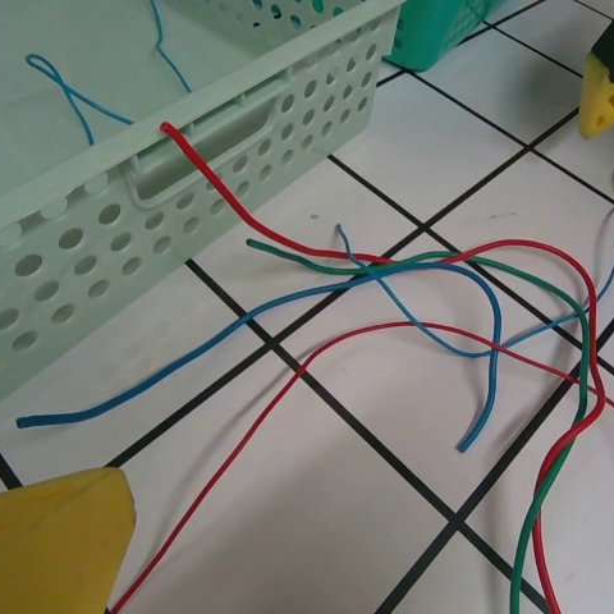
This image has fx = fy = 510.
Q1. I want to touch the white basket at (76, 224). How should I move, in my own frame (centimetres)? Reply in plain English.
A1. 9.7 centimetres to the left, 2.5 centimetres up and 8.7 centimetres forward to get there.

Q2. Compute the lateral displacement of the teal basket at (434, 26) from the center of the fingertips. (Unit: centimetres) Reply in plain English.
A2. From here, 3.3 centimetres to the right.

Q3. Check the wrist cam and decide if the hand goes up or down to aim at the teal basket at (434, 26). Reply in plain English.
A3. Go up to aim at the teal basket at (434, 26).

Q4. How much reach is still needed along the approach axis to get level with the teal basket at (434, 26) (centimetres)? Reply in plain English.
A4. Roughly 27.4 centimetres ahead of the tips.

